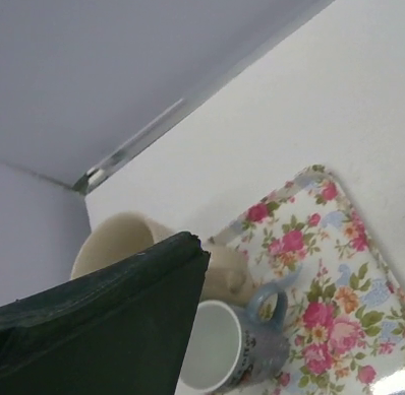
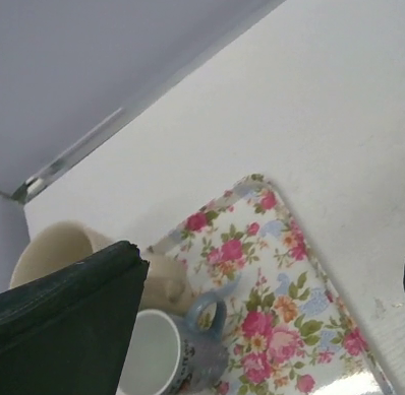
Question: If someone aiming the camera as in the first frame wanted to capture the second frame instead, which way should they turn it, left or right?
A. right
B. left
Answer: A.

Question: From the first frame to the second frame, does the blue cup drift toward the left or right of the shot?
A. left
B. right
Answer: A.

